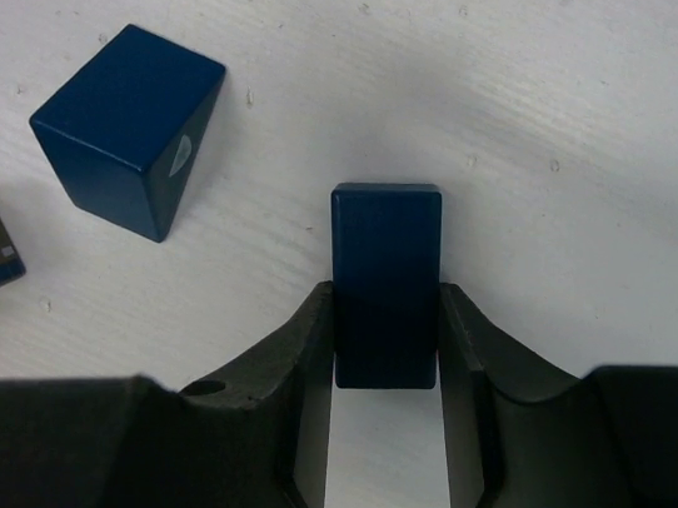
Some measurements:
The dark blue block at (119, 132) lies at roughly 11.8cm from the camera.
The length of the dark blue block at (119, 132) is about 5.4cm.
